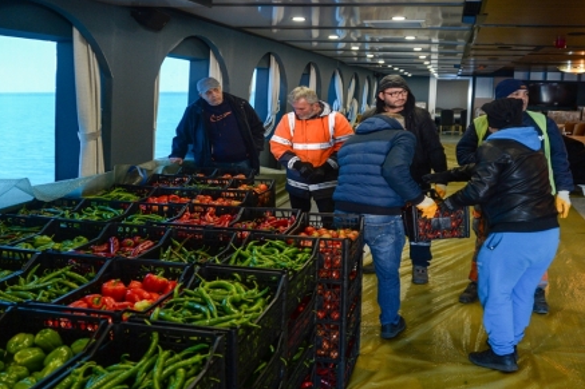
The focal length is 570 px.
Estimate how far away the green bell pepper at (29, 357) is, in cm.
172.6
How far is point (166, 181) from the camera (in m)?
4.76
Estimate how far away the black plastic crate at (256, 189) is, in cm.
456.6
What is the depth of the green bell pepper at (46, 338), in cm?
181.0
